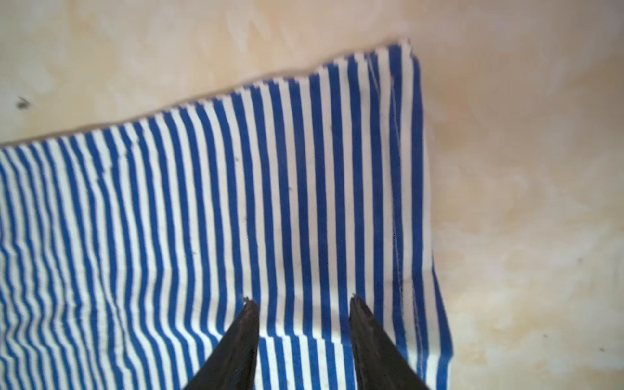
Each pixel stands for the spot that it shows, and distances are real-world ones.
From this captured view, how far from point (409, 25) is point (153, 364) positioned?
0.22 metres

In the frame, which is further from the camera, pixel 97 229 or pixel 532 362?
pixel 97 229

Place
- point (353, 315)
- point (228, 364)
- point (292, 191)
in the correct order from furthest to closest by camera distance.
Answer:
point (292, 191)
point (353, 315)
point (228, 364)

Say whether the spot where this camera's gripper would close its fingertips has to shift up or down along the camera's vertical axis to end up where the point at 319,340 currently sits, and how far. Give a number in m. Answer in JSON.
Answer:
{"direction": "down", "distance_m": 0.027}

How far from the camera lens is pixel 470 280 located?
4.15 inches

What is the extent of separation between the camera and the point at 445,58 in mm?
98

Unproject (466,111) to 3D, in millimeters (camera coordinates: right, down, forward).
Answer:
(73, -32, 99)

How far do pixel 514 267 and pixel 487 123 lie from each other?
0.212ft

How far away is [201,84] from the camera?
0.11m

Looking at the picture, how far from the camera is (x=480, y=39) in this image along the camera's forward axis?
0.313 ft

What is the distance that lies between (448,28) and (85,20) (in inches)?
7.17

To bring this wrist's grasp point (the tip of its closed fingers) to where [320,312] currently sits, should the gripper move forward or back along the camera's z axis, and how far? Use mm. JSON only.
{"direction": "forward", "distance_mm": 21}

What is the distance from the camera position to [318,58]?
10.4 centimetres

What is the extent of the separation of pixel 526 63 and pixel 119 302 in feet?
0.78

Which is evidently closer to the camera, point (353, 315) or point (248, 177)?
point (353, 315)

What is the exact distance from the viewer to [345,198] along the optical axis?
10.9cm

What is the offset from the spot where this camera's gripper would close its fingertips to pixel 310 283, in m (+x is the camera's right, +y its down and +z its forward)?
(0.004, -0.003, 0.020)

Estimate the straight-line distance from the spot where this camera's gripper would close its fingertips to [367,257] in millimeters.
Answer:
40

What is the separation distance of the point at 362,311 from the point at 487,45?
118mm

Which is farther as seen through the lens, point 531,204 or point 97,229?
point 97,229

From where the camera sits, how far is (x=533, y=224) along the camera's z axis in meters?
0.10

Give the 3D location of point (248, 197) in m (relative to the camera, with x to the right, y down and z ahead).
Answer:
(-0.029, 0.005, 0.114)

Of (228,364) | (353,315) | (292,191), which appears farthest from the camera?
(292,191)

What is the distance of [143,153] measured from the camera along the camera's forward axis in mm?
119

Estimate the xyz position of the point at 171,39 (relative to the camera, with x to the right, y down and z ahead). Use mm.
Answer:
(-68, -70, 111)

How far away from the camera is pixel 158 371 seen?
0.13m

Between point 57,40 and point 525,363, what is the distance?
0.29 metres
